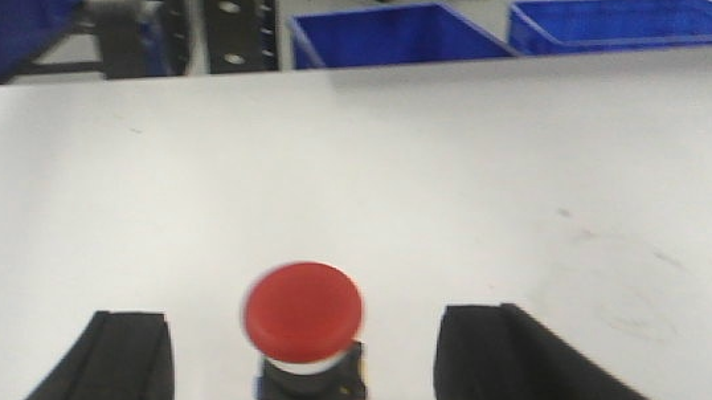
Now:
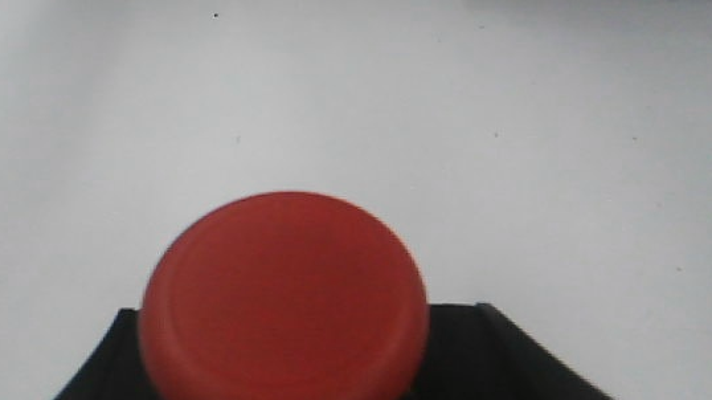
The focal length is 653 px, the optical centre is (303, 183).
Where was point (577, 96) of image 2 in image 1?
[425, 171]
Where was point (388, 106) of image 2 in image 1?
[278, 195]
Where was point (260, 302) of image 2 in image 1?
moved
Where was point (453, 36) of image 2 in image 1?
[329, 132]
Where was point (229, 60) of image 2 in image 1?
[147, 170]
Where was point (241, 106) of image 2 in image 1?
[159, 207]
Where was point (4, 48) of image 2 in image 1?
out of view
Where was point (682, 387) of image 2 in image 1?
hidden
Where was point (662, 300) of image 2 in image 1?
hidden
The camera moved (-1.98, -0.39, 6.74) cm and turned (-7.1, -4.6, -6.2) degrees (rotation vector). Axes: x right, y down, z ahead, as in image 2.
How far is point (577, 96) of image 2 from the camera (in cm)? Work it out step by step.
Match in image 1: (425, 171)
Lens distortion: small
Without the rotation = (425, 171) rotated by (7.1, 4.6, 6.2) degrees = (487, 105)
Disparity in x = 487 − 577 = -90 px
Pixels from centre = 487 − 303 = 184 px
Depth = (focal length × move right − pixels from centre × move ahead) / disparity = (653 × (-1.98) − 184 × 6.74) / (-90) = (-1292.94 − 1240.16) / (-90) = -2533.1 / (-90) = 28.1 cm
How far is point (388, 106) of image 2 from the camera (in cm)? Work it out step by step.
Match in image 1: (278, 195)
Lens distortion: small
Without the rotation = (278, 195) rotated by (7.1, 4.6, 6.2) degrees = (334, 114)
Disparity in x = 334 − 388 = -54 px
Pixels from centre = 334 − 303 = 31 px
Depth = (focal length × move right − pixels from centre × move ahead) / disparity = (653 × (-1.98) − 31 × 6.74) / (-54) = (-1292.94 − 208.94) / (-54) = -1501.88 / (-54) = 27.8 cm
